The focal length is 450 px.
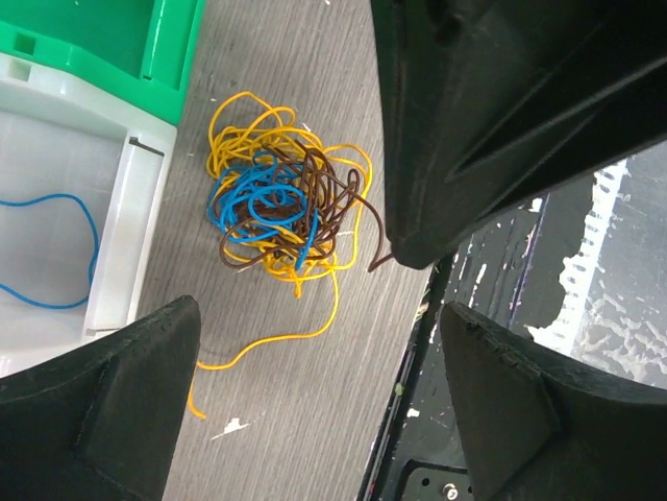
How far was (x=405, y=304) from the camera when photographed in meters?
0.312

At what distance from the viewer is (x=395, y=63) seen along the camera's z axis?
90mm

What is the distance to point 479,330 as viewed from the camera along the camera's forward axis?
0.112 m

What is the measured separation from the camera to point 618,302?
1.213 feet

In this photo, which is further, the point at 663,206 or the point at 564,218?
the point at 663,206

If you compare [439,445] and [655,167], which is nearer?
[439,445]

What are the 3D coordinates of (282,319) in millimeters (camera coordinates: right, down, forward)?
(-32, 44, 284)

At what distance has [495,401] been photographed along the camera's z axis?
100mm

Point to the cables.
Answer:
[286, 204]

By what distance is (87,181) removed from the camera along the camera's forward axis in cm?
24.1

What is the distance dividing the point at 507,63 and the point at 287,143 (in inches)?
7.12

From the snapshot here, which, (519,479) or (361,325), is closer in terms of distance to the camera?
(519,479)

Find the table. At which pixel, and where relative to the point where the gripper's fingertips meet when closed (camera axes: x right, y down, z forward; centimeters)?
[301, 419], offset (-1.6, 9.1, 14.4)

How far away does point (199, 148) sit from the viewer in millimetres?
261

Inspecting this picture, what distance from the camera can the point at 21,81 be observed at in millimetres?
166

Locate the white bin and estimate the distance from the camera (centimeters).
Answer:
(124,209), 21.2 centimeters

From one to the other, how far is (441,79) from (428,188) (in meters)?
0.031

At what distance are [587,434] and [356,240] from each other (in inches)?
9.20

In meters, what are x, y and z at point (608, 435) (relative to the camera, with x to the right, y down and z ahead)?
(0.037, 0.025, 0.061)

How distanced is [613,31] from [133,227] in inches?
7.97
